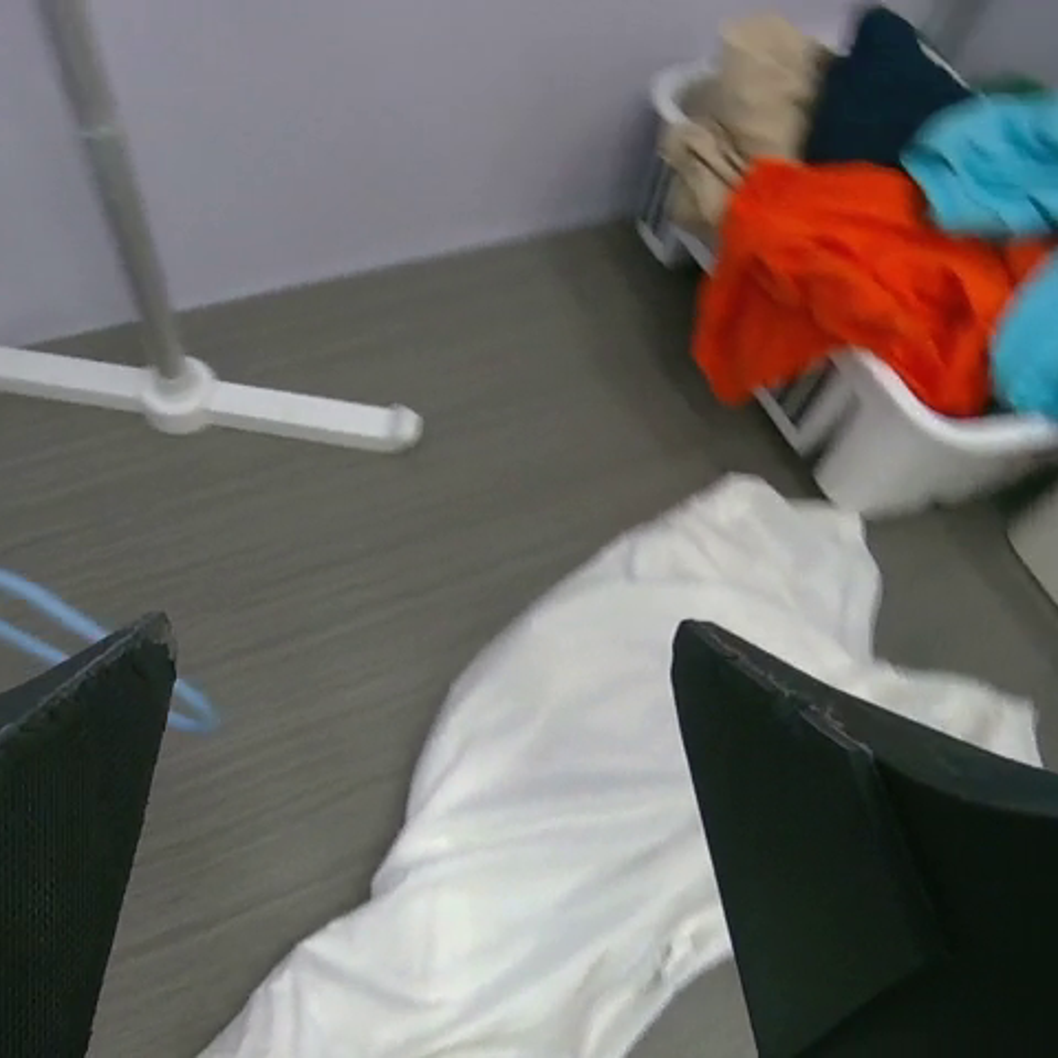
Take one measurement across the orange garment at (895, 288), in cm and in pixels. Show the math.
True span: about 19.8 cm
Opposite edges: (709, 278), (1008, 295)
Apparent span = sqrt((1008 - 709)^2 + (295 - 278)^2) = 299 px
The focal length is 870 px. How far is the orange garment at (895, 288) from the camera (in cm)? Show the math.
Depth = focal length * true span / apparent span = 870 * 19.8 / 299 = 57.6 cm
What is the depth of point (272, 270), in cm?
73.1
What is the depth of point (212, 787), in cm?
54.1
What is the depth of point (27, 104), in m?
0.545
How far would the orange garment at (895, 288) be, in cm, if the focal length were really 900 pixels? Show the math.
Depth = focal length * true span / apparent span = 900 * 19.8 / 299 = 59.6 cm
